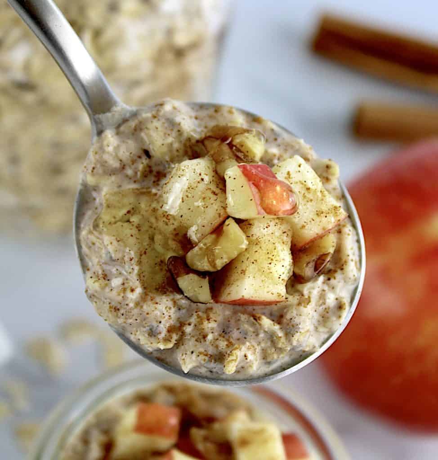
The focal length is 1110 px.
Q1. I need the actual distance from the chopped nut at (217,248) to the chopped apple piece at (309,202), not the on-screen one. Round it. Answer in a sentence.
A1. It comes to 2 centimeters.

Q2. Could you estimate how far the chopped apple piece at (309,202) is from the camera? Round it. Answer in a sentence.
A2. The depth is 20 centimeters.

